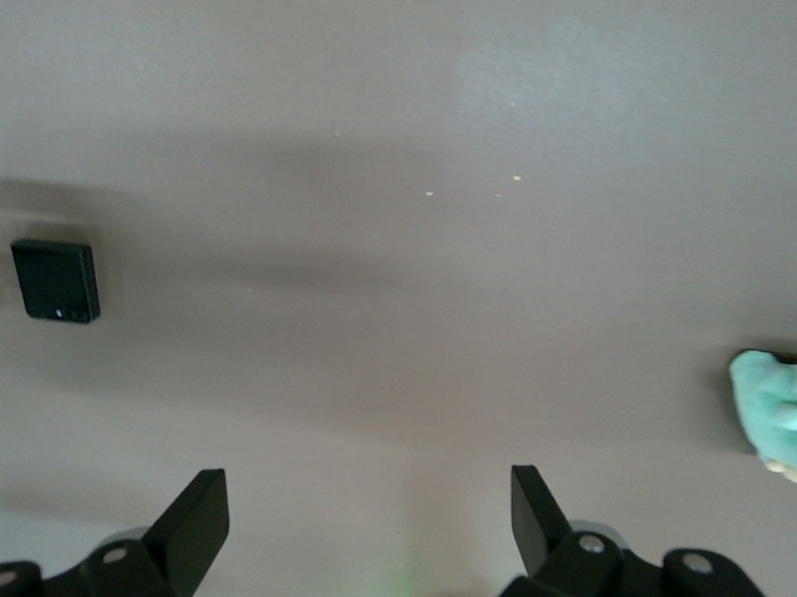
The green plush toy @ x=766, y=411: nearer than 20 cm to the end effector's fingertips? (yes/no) No.
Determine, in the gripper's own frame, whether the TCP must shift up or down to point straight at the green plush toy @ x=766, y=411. Down.
